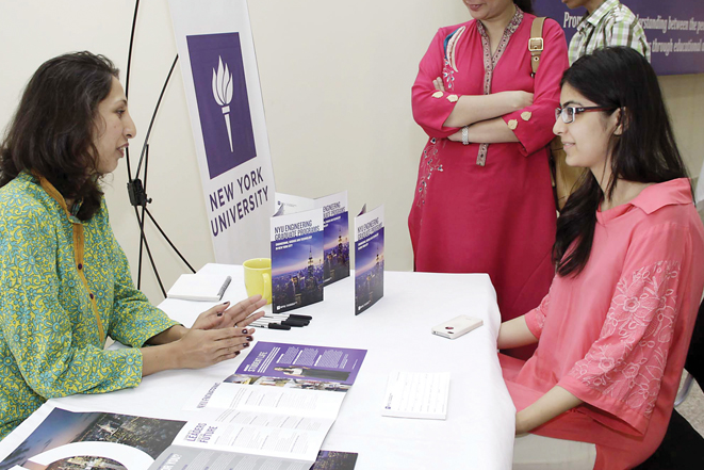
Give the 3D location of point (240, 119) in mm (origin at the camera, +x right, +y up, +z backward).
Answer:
(-432, 444, -2558)

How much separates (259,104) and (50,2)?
0.85 m

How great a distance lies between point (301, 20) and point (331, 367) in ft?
7.15

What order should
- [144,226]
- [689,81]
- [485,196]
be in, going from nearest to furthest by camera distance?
[485,196] → [144,226] → [689,81]

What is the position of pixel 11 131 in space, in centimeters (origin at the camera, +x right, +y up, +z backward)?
(-70, 21, -134)

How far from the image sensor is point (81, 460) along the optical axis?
103 centimetres

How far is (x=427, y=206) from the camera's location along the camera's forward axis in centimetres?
221

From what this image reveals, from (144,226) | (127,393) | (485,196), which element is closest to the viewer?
(127,393)

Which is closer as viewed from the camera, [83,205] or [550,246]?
[83,205]

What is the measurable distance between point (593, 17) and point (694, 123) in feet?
13.3

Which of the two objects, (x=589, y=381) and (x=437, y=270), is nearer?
(x=589, y=381)

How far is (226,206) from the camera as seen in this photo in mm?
2442

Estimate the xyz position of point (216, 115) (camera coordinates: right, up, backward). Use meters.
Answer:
(-0.49, 0.43, -2.38)

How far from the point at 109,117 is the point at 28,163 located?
189 mm

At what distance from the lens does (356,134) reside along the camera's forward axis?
340cm

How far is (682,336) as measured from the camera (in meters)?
1.37

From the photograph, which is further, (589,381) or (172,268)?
(172,268)

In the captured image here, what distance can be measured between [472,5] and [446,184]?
554mm

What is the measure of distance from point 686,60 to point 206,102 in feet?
13.7

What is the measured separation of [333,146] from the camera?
3351 mm

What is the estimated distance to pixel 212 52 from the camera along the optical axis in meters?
2.37

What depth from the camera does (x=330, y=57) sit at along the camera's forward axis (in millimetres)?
3225

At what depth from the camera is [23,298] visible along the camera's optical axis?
1.19 m
